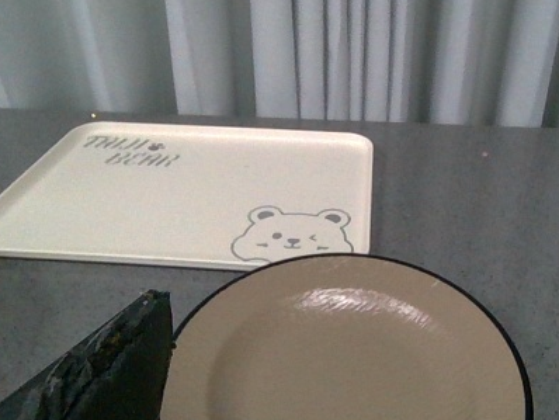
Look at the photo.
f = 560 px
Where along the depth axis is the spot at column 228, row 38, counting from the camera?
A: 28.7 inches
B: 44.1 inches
A
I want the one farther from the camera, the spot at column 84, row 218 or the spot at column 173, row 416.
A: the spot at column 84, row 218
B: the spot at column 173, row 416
A
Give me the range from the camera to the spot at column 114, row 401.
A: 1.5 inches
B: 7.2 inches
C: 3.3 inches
C
